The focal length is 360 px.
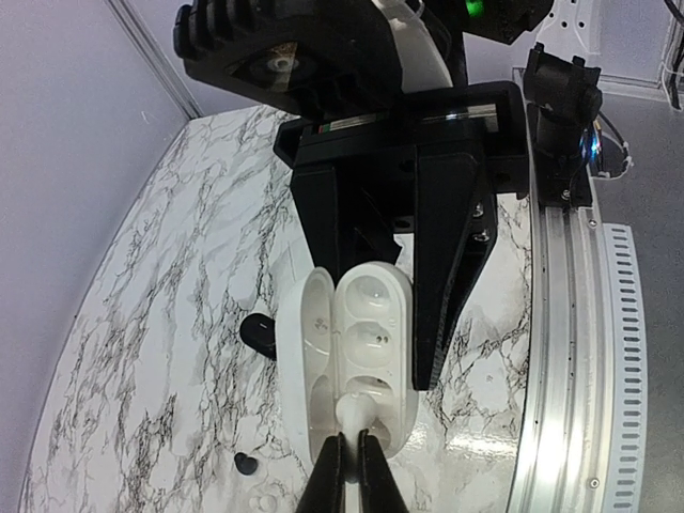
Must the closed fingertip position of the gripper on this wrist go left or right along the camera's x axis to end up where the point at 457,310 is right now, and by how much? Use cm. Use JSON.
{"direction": "right", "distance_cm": 3.9}

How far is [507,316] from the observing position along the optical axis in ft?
1.073

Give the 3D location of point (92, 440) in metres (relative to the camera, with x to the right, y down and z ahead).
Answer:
(-0.371, 0.256, 0.388)

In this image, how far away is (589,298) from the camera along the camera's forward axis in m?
0.311

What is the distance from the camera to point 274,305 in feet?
1.363

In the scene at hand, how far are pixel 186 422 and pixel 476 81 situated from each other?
67.9cm

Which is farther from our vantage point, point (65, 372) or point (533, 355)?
point (65, 372)

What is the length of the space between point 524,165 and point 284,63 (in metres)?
0.092

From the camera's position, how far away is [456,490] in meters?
0.262

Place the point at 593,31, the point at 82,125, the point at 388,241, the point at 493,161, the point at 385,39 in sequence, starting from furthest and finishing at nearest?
1. the point at 82,125
2. the point at 593,31
3. the point at 388,241
4. the point at 493,161
5. the point at 385,39

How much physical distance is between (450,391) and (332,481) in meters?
0.269

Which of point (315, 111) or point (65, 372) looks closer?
point (315, 111)

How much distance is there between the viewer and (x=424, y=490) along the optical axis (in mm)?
270

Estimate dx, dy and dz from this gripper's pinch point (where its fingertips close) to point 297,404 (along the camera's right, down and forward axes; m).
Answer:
(-0.015, -0.013, 0.003)

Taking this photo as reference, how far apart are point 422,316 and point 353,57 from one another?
76mm

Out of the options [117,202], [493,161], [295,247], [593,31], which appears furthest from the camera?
[117,202]

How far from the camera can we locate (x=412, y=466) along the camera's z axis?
28.4 centimetres

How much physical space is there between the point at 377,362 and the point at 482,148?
0.076 m

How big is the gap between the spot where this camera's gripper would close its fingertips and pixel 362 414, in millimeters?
11

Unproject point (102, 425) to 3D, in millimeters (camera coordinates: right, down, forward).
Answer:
(-352, 231, 396)

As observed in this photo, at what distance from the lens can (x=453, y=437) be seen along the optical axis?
0.287 metres

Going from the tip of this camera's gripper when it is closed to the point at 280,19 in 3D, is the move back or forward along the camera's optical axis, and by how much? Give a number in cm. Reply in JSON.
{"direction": "back", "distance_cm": 4.3}

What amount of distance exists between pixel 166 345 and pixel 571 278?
1.631 ft

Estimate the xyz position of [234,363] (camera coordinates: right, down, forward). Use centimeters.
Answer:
(-13.1, 11.5, 39.0)

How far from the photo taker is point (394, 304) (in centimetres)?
10.6

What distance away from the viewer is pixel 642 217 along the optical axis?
0.329 metres

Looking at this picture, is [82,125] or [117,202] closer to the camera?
[82,125]
